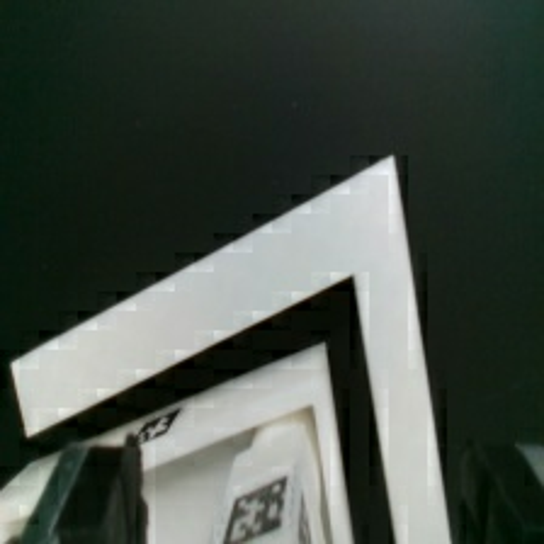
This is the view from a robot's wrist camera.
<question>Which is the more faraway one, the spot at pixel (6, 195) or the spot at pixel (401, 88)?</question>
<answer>The spot at pixel (6, 195)</answer>
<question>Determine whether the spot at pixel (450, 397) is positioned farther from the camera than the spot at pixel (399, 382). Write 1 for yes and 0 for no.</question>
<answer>1</answer>
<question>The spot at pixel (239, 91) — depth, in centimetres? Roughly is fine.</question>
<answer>Approx. 18 centimetres</answer>
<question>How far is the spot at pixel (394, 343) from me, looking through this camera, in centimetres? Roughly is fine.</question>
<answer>Approx. 15 centimetres</answer>
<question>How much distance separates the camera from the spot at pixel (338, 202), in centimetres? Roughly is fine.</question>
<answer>Approx. 15 centimetres</answer>
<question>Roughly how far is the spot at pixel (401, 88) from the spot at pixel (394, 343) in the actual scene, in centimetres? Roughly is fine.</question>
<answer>Approx. 6 centimetres</answer>
